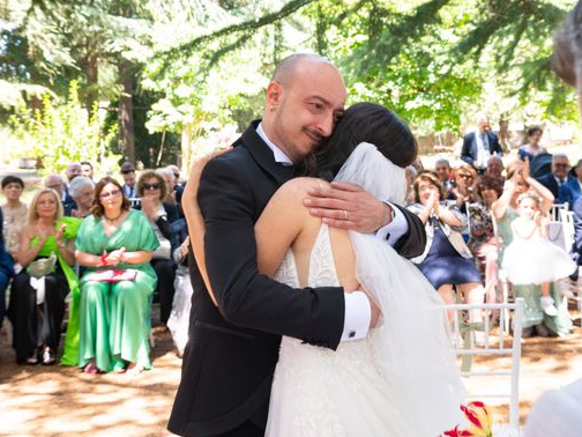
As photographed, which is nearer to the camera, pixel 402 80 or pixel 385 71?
pixel 385 71

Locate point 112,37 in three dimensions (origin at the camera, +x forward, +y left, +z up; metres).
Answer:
(13.62, 3.50, 3.55)

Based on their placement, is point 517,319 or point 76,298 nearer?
point 517,319

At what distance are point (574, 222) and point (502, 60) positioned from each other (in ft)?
9.55

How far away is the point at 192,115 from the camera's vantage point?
80.2 feet

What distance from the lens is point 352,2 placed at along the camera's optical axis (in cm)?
548

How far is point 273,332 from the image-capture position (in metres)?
1.70

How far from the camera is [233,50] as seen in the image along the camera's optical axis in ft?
18.2

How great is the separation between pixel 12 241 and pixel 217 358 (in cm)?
573

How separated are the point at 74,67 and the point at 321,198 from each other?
56.9ft

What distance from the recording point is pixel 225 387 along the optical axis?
1.84m

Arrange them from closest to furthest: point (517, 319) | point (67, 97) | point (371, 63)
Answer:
point (517, 319) < point (371, 63) < point (67, 97)

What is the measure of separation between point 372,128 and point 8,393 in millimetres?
4814

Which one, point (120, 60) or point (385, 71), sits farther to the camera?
point (120, 60)

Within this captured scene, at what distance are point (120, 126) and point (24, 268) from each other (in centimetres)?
1889

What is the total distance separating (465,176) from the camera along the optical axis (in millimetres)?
7721

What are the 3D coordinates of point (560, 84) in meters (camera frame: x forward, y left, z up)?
(4.64, -1.85, 0.92)

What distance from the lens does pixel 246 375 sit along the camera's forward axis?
1868mm

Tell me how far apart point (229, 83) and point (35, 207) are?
1713cm

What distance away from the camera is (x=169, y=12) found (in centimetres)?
800

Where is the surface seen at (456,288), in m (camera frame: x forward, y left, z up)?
(6.43, -1.56, -0.66)

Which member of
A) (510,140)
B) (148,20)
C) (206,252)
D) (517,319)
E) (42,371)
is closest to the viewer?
(206,252)

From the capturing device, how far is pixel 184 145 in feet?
86.0
